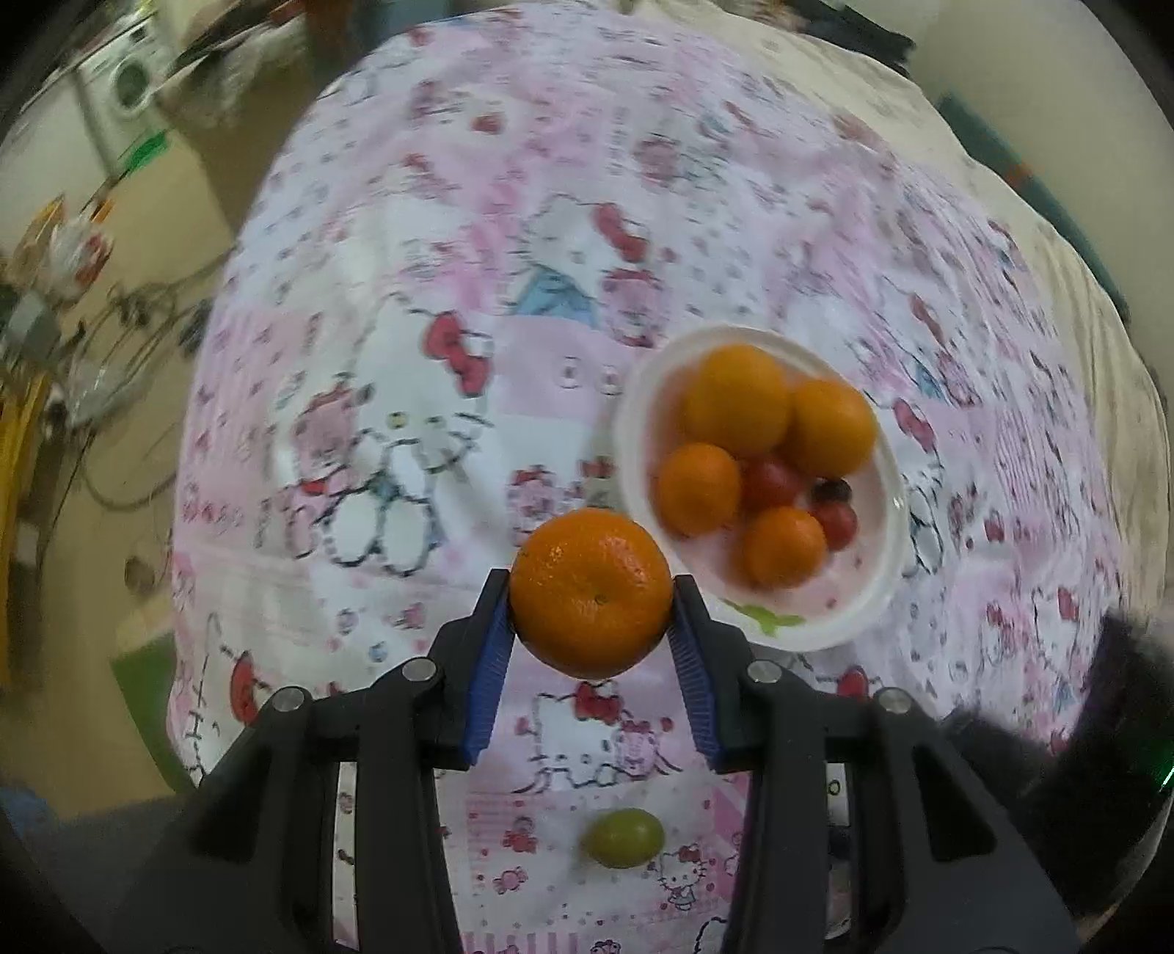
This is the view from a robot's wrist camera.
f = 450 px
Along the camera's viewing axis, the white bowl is 8 inches out.
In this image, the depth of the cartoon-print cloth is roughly 11 inches.
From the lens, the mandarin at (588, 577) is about 4 inches away.
